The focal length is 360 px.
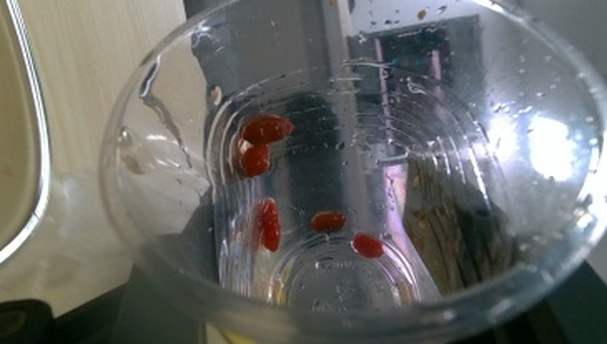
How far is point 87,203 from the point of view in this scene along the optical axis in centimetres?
33.1

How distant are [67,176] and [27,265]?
7.7cm

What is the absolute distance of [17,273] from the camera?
0.268 metres

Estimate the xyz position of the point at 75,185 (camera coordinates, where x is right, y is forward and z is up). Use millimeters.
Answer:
(-204, 322, -12)

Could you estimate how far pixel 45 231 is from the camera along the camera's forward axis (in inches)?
11.47

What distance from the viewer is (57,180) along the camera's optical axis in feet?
0.999

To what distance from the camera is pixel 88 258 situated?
323 mm

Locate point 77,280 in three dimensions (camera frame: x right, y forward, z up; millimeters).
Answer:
(-194, 309, -93)

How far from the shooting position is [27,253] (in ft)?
0.907

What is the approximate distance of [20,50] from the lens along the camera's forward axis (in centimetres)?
27.0

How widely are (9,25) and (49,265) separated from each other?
0.612ft

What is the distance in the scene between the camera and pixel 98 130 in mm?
348

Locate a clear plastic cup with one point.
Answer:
(356, 170)
